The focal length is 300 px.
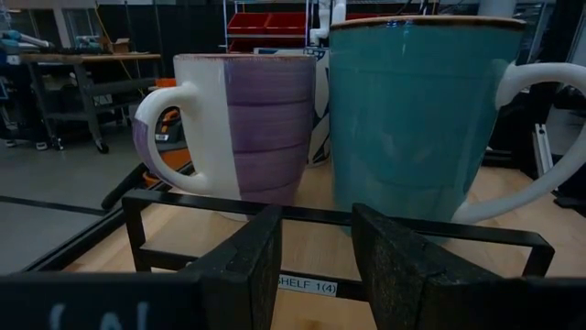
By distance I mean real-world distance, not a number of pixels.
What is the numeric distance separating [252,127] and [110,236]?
400mm

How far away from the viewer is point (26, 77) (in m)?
3.351

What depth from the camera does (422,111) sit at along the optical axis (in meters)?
0.129

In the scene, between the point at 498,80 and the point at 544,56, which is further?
the point at 544,56

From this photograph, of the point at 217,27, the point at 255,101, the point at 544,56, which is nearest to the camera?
the point at 255,101

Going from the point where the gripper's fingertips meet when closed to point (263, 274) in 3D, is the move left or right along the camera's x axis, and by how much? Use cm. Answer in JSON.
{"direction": "left", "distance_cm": 1.8}

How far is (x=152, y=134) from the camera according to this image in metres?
0.145

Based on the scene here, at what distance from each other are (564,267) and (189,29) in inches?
193.68

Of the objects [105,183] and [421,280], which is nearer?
[421,280]

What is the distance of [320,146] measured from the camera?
0.916ft

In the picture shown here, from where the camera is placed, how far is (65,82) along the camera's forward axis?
349.2cm

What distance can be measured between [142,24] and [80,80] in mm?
1462

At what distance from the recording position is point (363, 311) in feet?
1.001

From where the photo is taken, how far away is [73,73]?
346.3cm

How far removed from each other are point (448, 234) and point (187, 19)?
5.010 metres

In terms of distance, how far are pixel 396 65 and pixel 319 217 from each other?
0.075 metres

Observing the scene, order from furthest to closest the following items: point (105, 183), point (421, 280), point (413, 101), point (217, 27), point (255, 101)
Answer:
1. point (217, 27)
2. point (105, 183)
3. point (255, 101)
4. point (413, 101)
5. point (421, 280)

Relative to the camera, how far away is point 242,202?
0.150 m

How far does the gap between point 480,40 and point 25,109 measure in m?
4.655

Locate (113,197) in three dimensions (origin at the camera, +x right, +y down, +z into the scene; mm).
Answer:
(-1405, 233, 2270)

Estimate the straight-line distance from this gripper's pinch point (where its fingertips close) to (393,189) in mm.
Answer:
57

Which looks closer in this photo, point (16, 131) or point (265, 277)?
point (265, 277)

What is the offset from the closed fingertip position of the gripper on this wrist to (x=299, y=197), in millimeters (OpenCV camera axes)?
(-7, 4, 114)

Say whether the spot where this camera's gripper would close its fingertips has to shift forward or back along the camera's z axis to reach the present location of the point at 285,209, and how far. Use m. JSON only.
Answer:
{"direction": "forward", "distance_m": 0.034}

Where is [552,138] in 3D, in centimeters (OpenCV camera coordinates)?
(58.1, -6.4, 66.2)

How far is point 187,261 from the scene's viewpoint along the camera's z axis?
159 millimetres

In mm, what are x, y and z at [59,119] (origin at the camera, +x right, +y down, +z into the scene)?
(-2751, -557, 3430)
